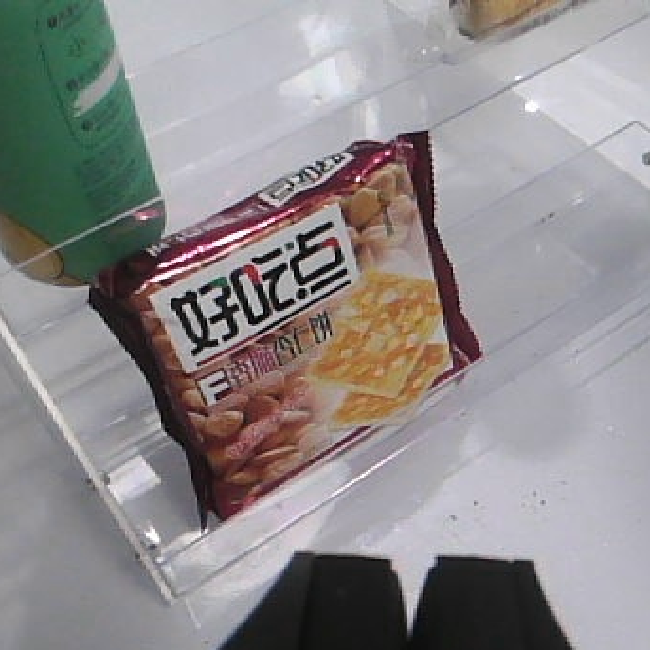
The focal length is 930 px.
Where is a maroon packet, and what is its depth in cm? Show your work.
Position in the image: (309, 351)
Edge pixels: (156, 400), (444, 251)
Size in the image = sqrt((444 - 156)^2 + (400 - 251)^2) = 324 px
Real size: about 13.5 cm
Depth = focal length * real size / size in the image = 930 * 13.5 / 324 = 38.8 cm
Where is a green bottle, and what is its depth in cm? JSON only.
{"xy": [35, 112], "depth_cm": 30.1}
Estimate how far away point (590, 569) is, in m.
0.398
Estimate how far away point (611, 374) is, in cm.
45.9
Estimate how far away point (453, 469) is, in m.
0.429
